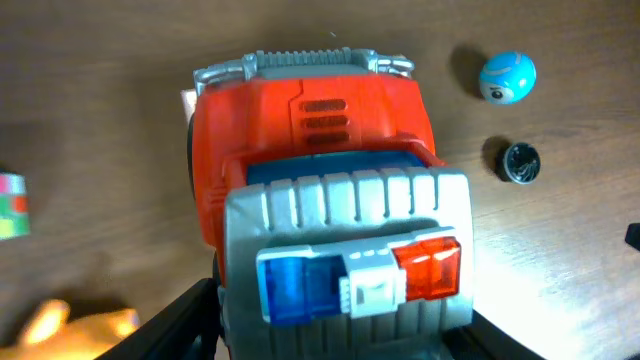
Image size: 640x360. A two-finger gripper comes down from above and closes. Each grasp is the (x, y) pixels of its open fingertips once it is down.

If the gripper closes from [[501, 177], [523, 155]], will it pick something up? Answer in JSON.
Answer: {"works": false, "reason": "too_narrow"}

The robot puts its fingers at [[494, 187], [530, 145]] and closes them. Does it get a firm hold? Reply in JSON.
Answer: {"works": true}

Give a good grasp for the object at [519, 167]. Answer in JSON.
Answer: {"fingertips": [[506, 138], [516, 192]]}

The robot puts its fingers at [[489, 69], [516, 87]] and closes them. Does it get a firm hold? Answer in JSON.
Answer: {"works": false, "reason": "too_narrow"}

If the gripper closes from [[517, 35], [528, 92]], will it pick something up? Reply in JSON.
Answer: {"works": false, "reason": "slips"}

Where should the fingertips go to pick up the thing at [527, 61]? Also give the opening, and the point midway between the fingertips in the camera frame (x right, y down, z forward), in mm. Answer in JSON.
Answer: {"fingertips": [[495, 52], [507, 110]], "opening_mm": 73, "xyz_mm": [220, -122, 394]}

